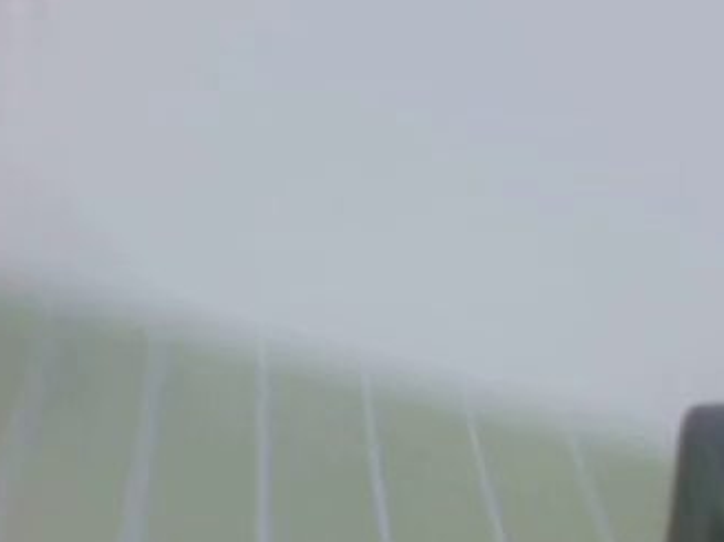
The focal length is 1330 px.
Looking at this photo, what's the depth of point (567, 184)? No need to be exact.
approximately 59 centimetres
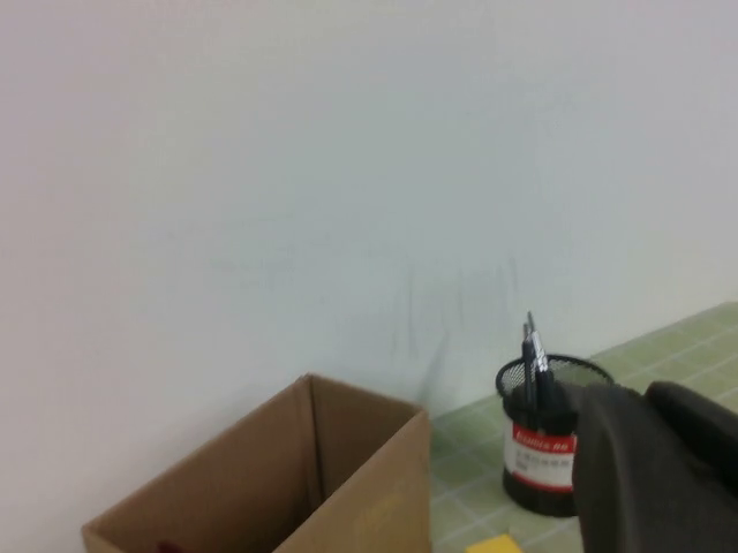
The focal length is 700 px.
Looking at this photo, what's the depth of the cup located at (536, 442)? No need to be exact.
approximately 53 centimetres
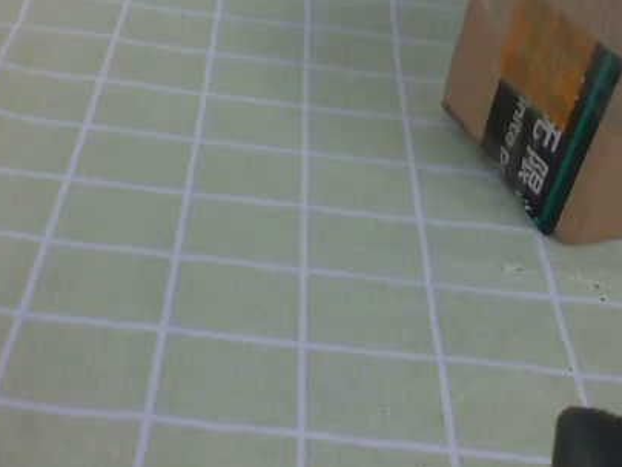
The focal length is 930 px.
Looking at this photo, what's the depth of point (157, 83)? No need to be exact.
approximately 44 centimetres
